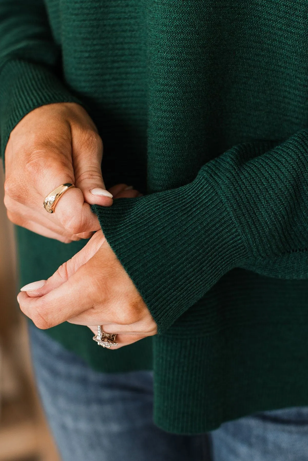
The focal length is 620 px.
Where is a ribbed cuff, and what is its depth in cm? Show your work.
Location: (172, 245)
Endpoints: (142, 197), (203, 293)
Size in pixels = sqrt((203 - 142)^2 + (293 - 197)^2) = 114 px
Actual size ≈ 8.3 cm
Depth = focal length * actual size / size in pixels = 620 * 8.3 / 114 = 45.1 cm
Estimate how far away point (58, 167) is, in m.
0.452
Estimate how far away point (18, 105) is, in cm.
51.5
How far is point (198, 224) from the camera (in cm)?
45.5
